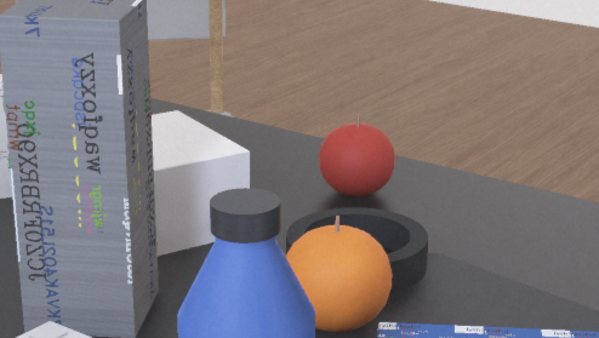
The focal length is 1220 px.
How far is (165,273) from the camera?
867 mm

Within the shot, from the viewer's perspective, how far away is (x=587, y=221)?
0.95m

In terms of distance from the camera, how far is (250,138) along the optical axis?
3.727ft

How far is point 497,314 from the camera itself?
804 mm

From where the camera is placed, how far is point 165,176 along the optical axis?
87.5 cm

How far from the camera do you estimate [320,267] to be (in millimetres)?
749

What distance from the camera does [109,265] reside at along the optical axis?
0.76 metres

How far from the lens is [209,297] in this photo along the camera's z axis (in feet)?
1.70

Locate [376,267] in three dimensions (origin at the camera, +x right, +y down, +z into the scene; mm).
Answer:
(48, 61, 758)

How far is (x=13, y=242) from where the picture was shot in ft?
3.00

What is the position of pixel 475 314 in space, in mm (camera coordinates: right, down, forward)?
(117, 97, 805)

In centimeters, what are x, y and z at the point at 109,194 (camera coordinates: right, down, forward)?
(-11.4, 1.5, 74.3)
